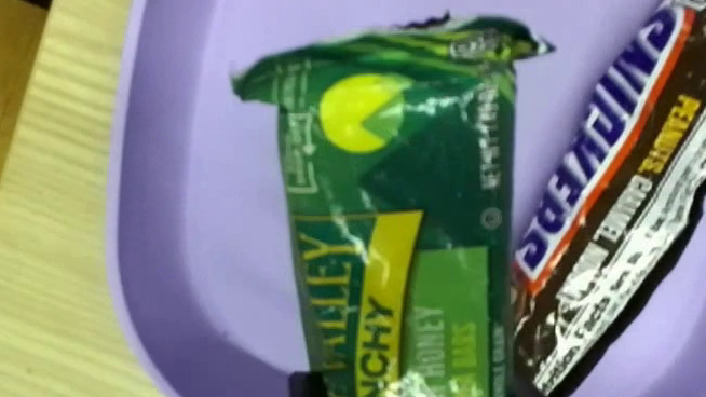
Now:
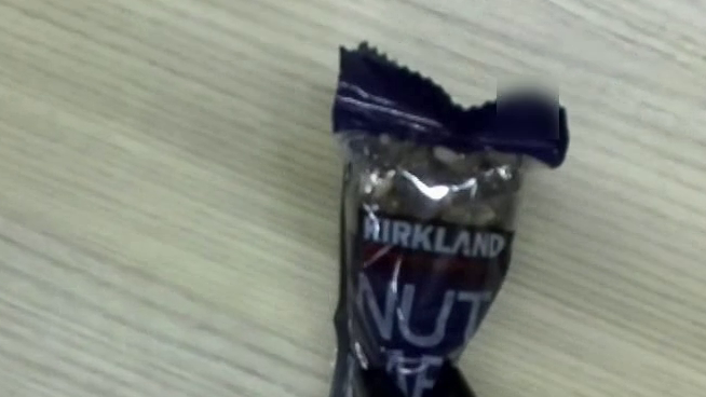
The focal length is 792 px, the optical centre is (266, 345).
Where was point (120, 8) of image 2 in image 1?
out of view
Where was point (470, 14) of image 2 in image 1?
out of view
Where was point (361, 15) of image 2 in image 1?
out of view
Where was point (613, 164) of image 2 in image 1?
out of view
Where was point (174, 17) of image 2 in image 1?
out of view
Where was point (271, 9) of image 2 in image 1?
out of view
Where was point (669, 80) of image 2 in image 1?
out of view
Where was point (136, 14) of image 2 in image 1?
out of view
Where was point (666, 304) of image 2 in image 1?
out of view
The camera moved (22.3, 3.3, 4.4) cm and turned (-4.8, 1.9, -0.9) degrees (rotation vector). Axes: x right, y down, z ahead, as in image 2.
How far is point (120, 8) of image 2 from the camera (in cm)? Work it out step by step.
In image 1: out of view, so can't triangulate
Estimated depth ≈ 17.4 cm
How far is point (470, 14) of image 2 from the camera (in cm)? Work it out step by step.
In image 1: out of view, so can't triangulate
Estimated depth ≈ 16.8 cm
